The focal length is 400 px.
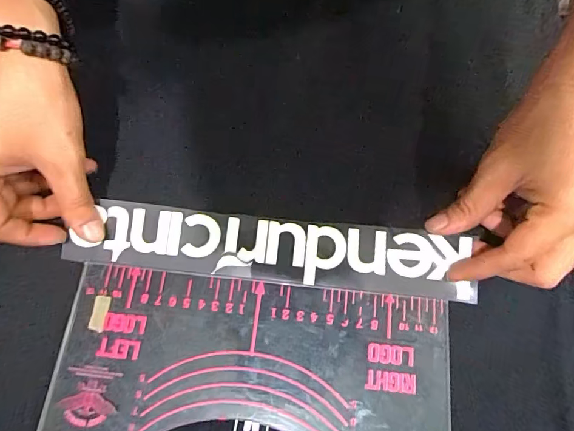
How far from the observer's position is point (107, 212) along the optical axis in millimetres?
298

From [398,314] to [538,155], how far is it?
13.0 cm

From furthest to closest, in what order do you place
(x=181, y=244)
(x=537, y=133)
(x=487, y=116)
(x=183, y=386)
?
(x=487, y=116) > (x=181, y=244) > (x=183, y=386) > (x=537, y=133)

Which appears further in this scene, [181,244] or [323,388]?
[181,244]

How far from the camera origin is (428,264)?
28.4cm

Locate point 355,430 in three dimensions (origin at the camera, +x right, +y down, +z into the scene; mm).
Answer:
(43, 134, 251)

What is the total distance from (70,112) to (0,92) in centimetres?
3.7

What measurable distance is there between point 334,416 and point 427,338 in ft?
0.260

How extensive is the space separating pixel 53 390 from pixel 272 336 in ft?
0.483

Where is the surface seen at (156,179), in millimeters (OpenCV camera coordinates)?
(-102, -28, 313)

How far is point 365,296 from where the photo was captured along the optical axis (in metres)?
0.278

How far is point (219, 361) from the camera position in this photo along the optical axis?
26.6 cm

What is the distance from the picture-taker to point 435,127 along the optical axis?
328 millimetres

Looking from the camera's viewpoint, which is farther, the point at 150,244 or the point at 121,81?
the point at 121,81

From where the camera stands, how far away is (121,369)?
0.875 feet

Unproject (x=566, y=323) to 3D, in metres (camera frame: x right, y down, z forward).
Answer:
(0.186, 0.072, 0.268)

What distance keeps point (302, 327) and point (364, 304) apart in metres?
0.046

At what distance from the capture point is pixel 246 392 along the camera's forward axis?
26.1cm

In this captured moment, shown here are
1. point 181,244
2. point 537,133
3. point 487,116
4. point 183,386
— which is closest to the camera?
point 537,133

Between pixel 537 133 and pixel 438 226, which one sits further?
pixel 438 226

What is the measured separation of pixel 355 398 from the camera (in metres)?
0.257

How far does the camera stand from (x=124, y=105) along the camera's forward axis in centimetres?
33.9

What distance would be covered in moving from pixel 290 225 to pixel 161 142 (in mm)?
128
